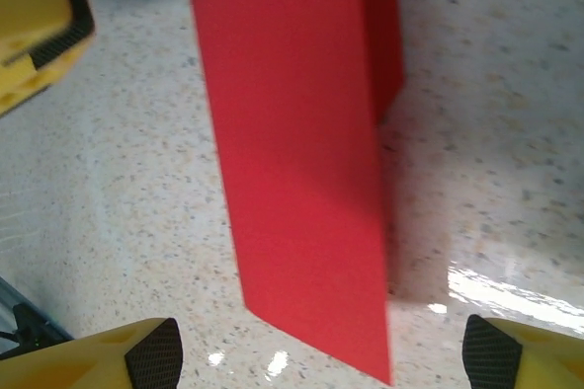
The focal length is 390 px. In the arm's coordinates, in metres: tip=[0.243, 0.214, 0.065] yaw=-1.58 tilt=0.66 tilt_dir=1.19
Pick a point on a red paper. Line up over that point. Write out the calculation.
Red paper: pixel (291, 34)
Where the gripper would land: (416, 259)
Error right in the image ≈ -0.044 m
Error up in the image ≈ 0.078 m
Image right, in the arm's axes = (cos(yaw), sin(yaw)) = (cos(-1.58), sin(-1.58)) = (-0.009, -1.000)
Image up, in the arm's axes = (-sin(yaw), cos(yaw)) = (1.000, -0.009)
Move = error right × image right + error up × image up = -0.044 × (-0.009, -1.000) + 0.078 × (1.000, -0.009) = (0.078, 0.043) m
Goal = tip + move = (0.243, 0.214) + (0.078, 0.043) = (0.321, 0.257) m
Distance to move = √(0.078² + 0.043²) = 0.089 m
Lined up before moving (within 0.02 m)? 0.089 ≥ 0.02, so no
